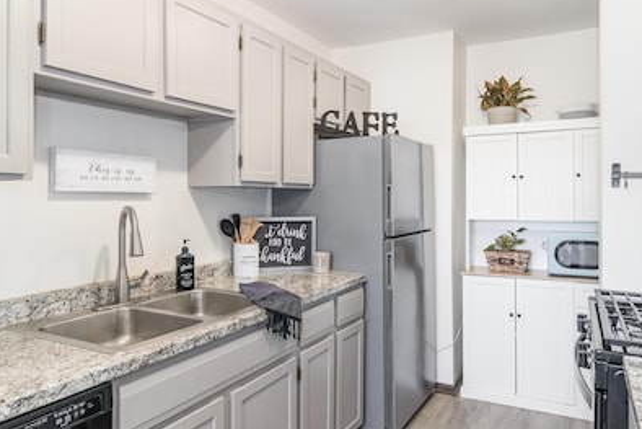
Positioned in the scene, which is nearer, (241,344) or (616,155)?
(241,344)

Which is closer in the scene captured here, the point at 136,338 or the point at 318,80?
the point at 136,338

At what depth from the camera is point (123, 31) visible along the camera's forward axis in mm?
1709

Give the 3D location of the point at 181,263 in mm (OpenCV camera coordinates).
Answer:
(-647, 225, 2292)

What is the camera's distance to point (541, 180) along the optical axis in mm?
3271

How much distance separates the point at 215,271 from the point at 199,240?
20 centimetres

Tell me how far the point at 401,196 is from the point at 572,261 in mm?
1249

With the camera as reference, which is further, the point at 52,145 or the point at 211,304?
the point at 211,304

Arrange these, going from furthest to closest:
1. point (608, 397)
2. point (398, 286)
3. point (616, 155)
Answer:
point (398, 286), point (616, 155), point (608, 397)

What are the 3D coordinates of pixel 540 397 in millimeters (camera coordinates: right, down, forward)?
(1376, 1147, 3195)

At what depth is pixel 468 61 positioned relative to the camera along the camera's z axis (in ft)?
12.6

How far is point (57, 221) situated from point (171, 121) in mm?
740

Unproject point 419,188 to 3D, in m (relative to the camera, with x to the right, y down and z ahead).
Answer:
(0.62, -0.17, 3.18)

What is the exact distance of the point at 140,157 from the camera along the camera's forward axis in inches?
86.2

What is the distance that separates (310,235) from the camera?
2859mm

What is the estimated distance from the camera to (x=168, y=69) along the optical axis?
190 cm

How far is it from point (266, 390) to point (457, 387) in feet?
6.56

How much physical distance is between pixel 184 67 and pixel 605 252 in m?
1.95

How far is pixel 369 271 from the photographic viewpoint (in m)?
2.77

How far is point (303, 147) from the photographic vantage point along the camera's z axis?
2778 mm

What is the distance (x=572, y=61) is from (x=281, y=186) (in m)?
2.36

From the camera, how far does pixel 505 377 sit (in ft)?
10.8

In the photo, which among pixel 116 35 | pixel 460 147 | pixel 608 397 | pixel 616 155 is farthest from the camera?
pixel 460 147
